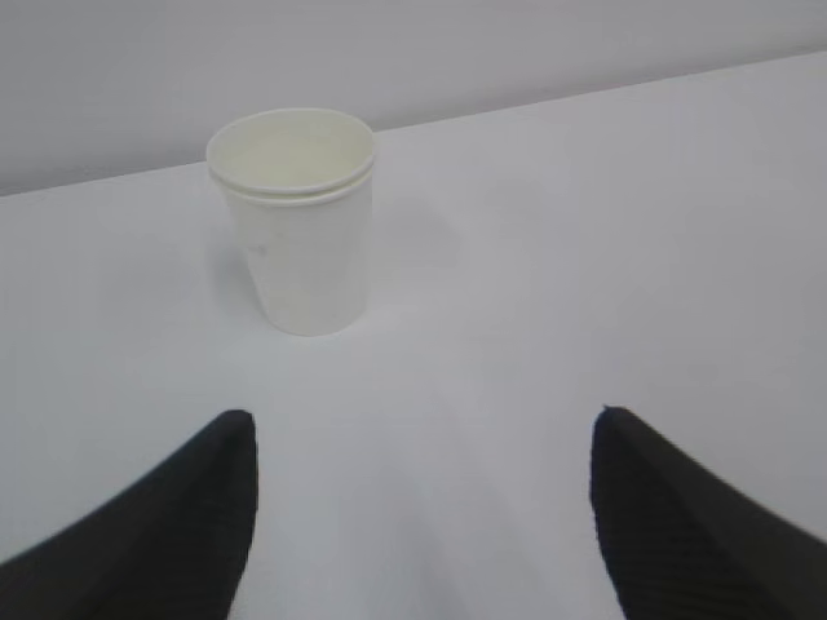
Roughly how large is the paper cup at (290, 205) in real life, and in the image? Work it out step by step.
Physical size ~ 10.2 cm
Edge pixels: (290, 110), (290, 332)
Size in pixels = 332 - 110 = 222 px
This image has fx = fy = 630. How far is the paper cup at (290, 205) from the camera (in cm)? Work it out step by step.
Distance from the camera = focal length * physical size / size in pixels = 630 * 10.2 / 222 = 28.9 cm
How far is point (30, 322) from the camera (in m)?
0.31
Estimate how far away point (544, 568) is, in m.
0.21
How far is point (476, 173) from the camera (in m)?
0.42
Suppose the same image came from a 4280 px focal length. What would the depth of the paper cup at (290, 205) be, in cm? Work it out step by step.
Distance from the camera = focal length * physical size / size in pixels = 4280 * 10.2 / 222 = 196.6 cm
